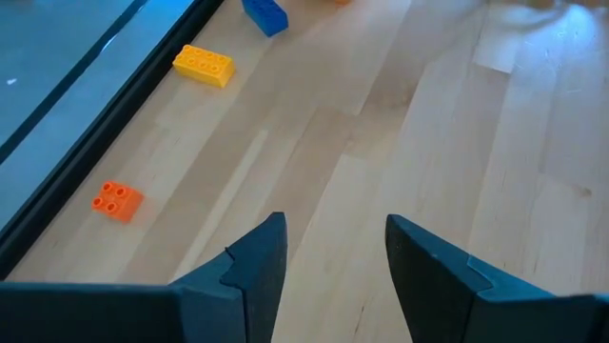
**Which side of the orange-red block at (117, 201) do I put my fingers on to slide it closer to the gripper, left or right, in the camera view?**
left

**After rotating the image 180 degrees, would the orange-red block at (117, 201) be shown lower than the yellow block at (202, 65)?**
no

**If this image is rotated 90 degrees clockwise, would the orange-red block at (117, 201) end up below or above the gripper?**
above

